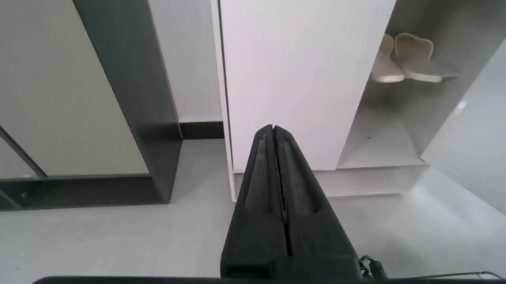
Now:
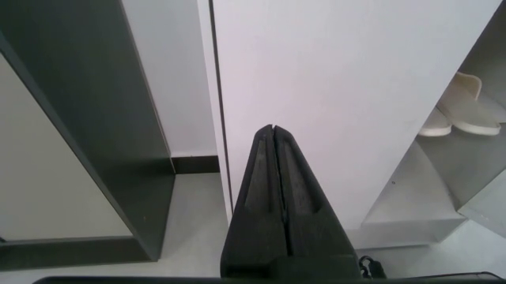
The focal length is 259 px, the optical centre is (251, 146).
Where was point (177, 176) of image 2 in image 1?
[184, 141]
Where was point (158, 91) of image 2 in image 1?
[170, 61]
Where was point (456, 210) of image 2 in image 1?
[419, 156]
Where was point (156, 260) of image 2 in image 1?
[166, 203]
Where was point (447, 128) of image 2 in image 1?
[400, 76]
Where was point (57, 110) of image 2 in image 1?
[103, 50]
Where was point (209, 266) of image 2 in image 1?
[212, 209]
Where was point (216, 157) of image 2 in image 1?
[221, 123]
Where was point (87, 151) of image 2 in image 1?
[121, 88]
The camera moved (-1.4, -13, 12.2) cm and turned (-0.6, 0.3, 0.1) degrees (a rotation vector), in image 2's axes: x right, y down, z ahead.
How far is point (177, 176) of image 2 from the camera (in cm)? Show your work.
Match in image 1: (184, 141)
Lens distortion: small
Without the rotation = (184, 141) rotated by (0.6, -0.3, -0.1) degrees = (183, 138)
Shift in y = 138 - 176 = -38 px
Pixels from centre = 138 - 146 = -8 px
Depth = (focal length * move down - pixels from centre * move ahead) / shift = (259 * (-13) - (-8) * 12.2) / (-38) = (-3367 - (-97.6)) / (-38) = -3269.4 / (-38) = 86.0 cm
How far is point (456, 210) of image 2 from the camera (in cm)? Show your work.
Match in image 1: (419, 156)
Lens distortion: small
Without the rotation = (419, 156) rotated by (0.6, -0.3, -0.1) degrees = (417, 153)
Shift in y = 153 - 210 = -57 px
Pixels from centre = 153 - 146 = 7 px
Depth = (focal length * move down - pixels from centre * move ahead) / shift = (259 * (-13) - 7 * 12.2) / (-57) = (-3367 - 85.4) / (-57) = -3452.4 / (-57) = 60.6 cm
